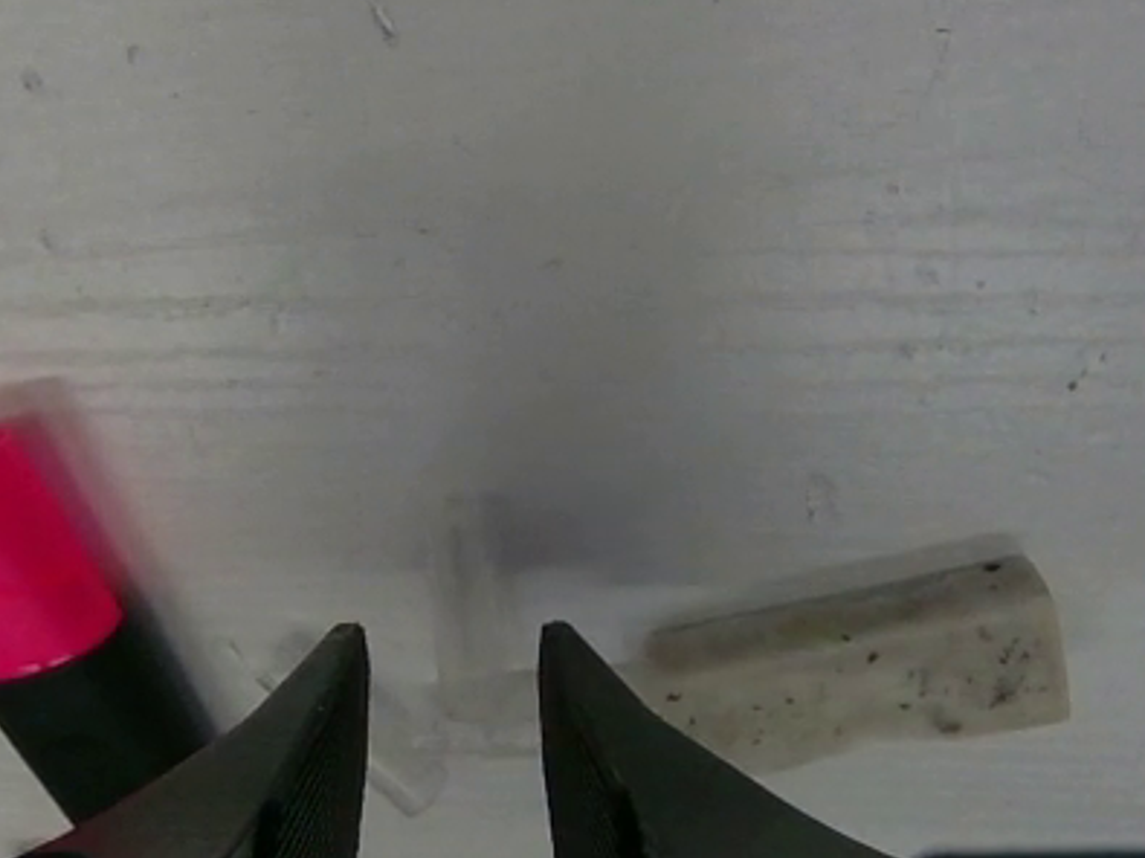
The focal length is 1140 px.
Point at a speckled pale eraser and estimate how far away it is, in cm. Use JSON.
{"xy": [862, 659], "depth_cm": 14.9}
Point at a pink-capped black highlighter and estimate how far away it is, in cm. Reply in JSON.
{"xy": [24, 586], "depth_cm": 15.5}
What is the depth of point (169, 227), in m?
0.142
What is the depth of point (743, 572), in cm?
15.7
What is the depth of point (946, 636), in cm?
14.6
